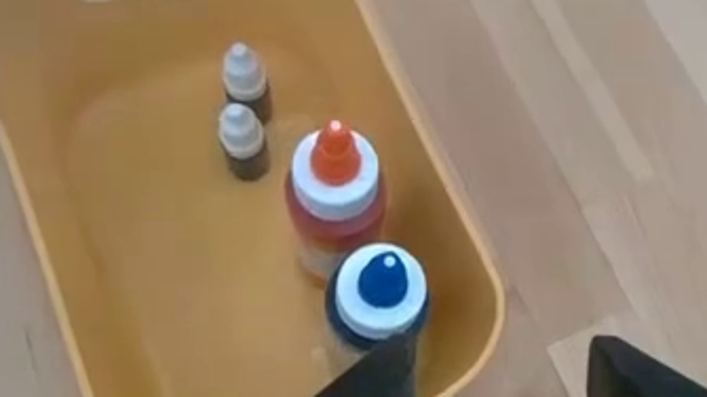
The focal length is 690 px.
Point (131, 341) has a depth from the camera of 11.4 in.
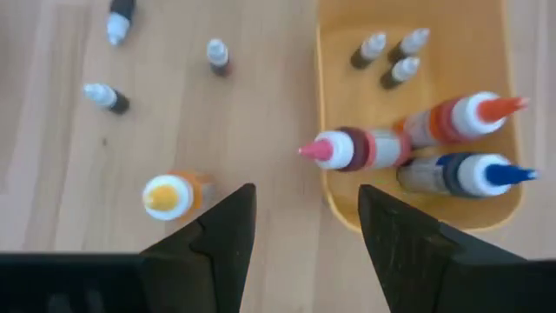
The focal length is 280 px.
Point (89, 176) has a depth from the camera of 9.9 in.
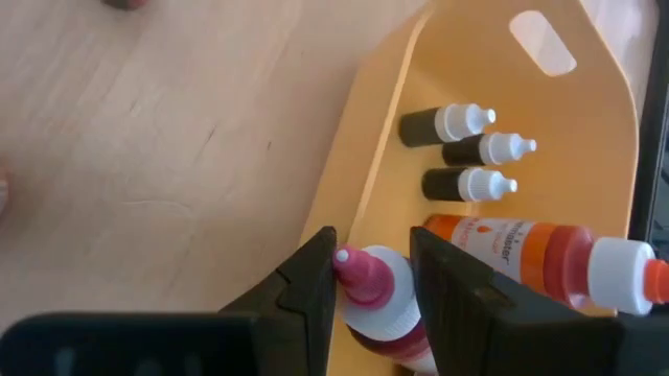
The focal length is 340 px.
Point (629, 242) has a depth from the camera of 5.0 in.
